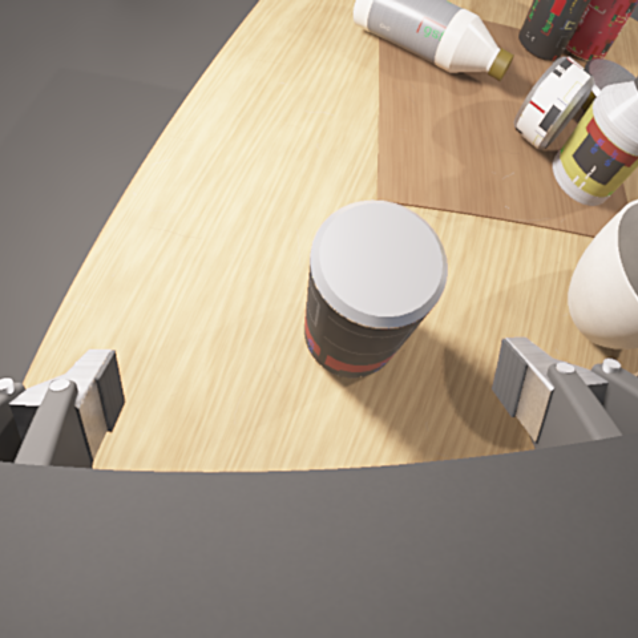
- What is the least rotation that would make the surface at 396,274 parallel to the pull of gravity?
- 90°
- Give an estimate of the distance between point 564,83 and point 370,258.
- 0.257 m
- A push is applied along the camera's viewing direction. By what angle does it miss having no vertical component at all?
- 72°
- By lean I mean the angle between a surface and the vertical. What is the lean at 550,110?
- 28°
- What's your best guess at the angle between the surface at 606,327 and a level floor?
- 82°
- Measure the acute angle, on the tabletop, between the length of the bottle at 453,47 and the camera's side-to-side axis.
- 36°
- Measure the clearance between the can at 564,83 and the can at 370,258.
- 0.192 m
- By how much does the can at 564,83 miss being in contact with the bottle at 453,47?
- 0.036 m
